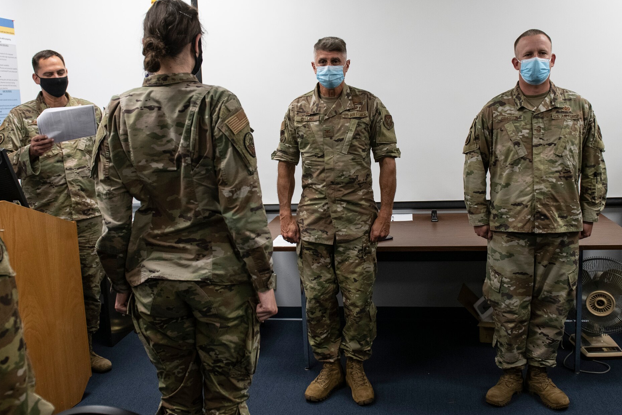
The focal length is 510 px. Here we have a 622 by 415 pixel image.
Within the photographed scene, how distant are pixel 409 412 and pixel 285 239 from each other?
40.4 inches

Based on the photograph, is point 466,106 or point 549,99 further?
point 466,106

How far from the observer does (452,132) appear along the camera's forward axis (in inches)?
131

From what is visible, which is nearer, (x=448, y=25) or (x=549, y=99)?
(x=549, y=99)

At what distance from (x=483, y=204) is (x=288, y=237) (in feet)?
3.17

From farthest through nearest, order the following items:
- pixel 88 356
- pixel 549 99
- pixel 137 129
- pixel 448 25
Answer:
pixel 448 25, pixel 88 356, pixel 549 99, pixel 137 129

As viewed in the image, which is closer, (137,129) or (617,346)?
(137,129)

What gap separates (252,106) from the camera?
140 inches

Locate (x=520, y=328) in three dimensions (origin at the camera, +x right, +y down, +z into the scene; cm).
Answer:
(100, 58, 243)

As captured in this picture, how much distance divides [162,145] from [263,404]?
5.29 ft

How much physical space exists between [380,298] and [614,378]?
4.78ft

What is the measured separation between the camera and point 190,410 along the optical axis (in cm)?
170

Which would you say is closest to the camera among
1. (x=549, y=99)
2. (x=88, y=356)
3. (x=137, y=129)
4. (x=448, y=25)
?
(x=137, y=129)

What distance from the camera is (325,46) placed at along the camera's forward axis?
2399 mm

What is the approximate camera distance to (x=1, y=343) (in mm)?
829

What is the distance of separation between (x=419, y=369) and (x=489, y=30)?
211 cm

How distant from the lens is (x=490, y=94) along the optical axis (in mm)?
3252

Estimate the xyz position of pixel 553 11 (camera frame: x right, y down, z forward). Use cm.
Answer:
(148, -120, 312)

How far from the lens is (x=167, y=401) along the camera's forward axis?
169 cm

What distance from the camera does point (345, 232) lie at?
2464 mm

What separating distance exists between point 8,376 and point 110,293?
266cm

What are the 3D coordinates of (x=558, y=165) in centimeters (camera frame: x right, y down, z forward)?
(111, -19, 229)

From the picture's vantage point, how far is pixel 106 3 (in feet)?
12.0
